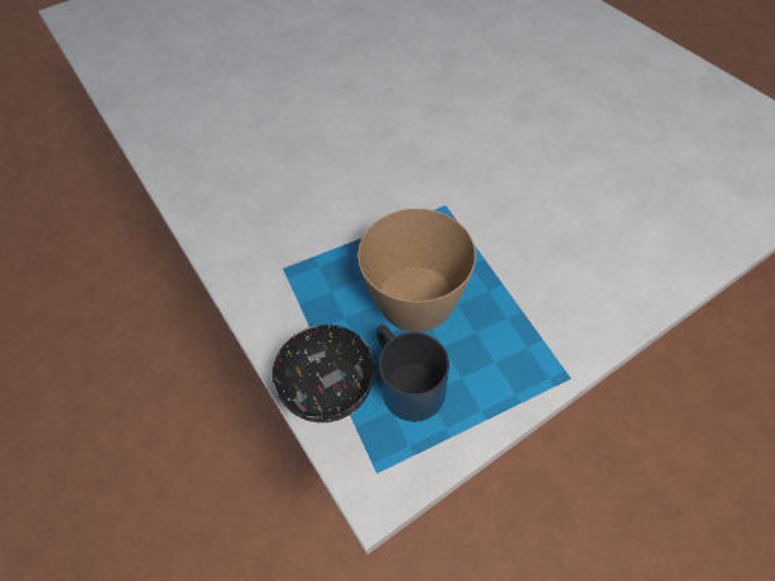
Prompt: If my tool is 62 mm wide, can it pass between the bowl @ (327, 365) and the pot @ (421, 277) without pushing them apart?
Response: Nope.

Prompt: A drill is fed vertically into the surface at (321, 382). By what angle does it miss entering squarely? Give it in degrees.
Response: 0

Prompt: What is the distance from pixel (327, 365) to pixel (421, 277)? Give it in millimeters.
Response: 172

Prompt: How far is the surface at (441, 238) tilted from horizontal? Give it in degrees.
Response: 80

